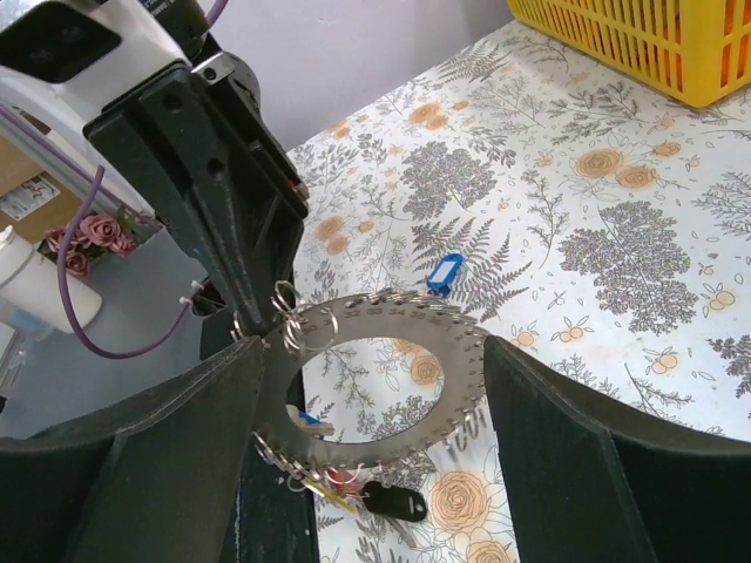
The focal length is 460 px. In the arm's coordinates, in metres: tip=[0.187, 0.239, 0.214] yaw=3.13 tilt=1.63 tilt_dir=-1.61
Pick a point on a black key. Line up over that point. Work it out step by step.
Black key: pixel (400, 503)
Spot straight below the gripper: (517, 522)
Gap right in the picture ~ -0.075 m
Gap up in the picture ~ 0.021 m
Picture right, in the arm's axes = (cos(yaw), sin(yaw)) = (cos(3.13), sin(3.13)) = (-1.000, 0.012)
Picture up, in the arm's axes = (-sin(yaw), cos(yaw)) = (-0.012, -1.000)
Move = gap right * picture right + gap up * picture up = -0.075 * (-1.000, 0.012) + 0.021 * (-0.012, -1.000) = (0.075, -0.022) m
Goal = tip + move = (0.187, 0.239) + (0.075, -0.022) = (0.262, 0.217) m
Distance to move = sqrt(0.075**2 + (-0.022)**2) = 0.078 m
Lined up before moving (within 0.02 m)? 0.078 >= 0.02, so no
